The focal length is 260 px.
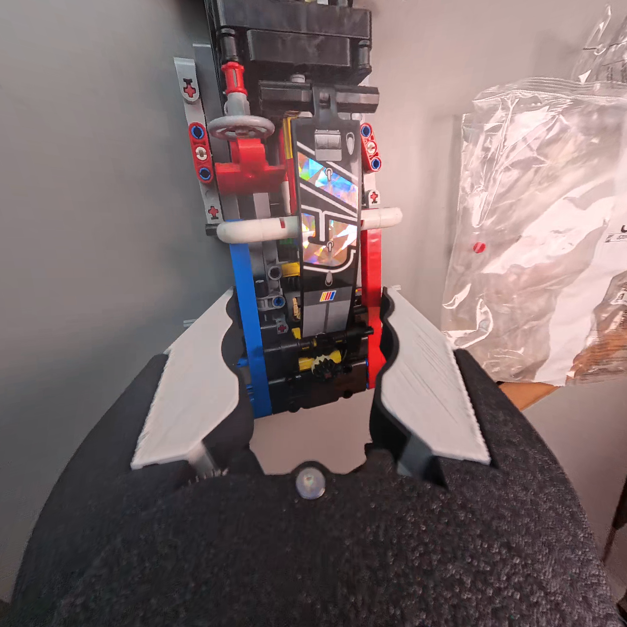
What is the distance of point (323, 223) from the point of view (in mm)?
100

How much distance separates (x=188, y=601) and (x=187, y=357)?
61mm

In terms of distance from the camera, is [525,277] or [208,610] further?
[525,277]

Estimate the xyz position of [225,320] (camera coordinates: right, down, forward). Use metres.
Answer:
(-0.035, 0.003, 0.105)

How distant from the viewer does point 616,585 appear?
70.3 centimetres

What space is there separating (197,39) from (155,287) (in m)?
0.118

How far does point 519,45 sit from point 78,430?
0.359m

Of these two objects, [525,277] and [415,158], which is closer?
[415,158]

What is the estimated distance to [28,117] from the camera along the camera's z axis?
0.111m

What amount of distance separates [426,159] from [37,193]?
0.209m

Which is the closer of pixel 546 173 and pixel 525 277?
pixel 546 173

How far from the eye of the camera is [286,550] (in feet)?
0.141

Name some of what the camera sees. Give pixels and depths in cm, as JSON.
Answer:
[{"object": "partly built toy car chassis", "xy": [325, 203], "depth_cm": 9.7}, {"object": "grey table", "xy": [85, 203], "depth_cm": 12.6}]

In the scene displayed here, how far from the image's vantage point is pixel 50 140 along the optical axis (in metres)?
0.115

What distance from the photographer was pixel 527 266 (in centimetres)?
19.3

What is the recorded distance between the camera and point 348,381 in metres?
0.145

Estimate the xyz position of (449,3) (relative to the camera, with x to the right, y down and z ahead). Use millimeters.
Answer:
(74, -168, 142)

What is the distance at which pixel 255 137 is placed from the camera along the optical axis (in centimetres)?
9.4
